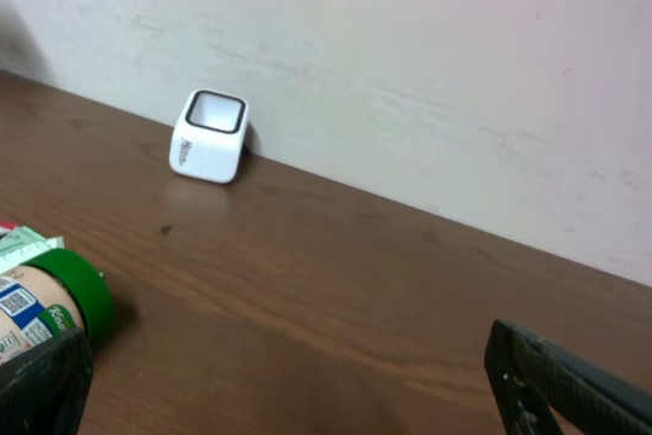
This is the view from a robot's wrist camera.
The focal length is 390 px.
remaining fingertip advance to the jar at pixel (47, 297): 10.9 cm
the jar at pixel (47, 297) horizontal side vs hand: left
